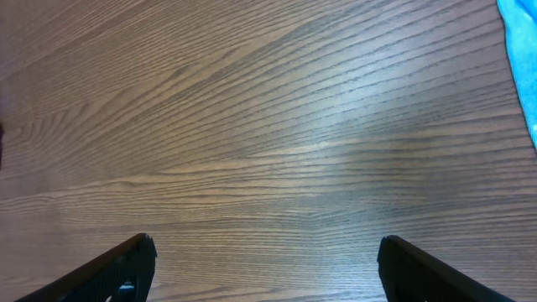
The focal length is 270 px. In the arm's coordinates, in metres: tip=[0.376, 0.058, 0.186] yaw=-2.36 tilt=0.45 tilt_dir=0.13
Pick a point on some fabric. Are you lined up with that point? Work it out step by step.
Fabric: at (515, 19)
Spot straight below the gripper: (336, 156)
Error right in the image ≈ 0.128 m
Error up in the image ≈ 0.115 m
Image right, in the arm's axes = (cos(yaw), sin(yaw)) = (cos(-2.36), sin(-2.36)) = (-0.710, -0.704)
Image up, in the arm's axes = (-sin(yaw), cos(yaw)) = (0.704, -0.710)
Move = error right * image right + error up * image up = 0.128 * (-0.710, -0.704) + 0.115 * (0.704, -0.710) = (-0.010, -0.172) m
Target = tip + move = (0.376, 0.058) + (-0.010, -0.172) = (0.366, -0.114) m
Length of the move = sqrt((-0.010)^2 + (-0.172)^2) = 0.172 m
Lined up (within 0.02 m)? 0.172 >= 0.02, so no
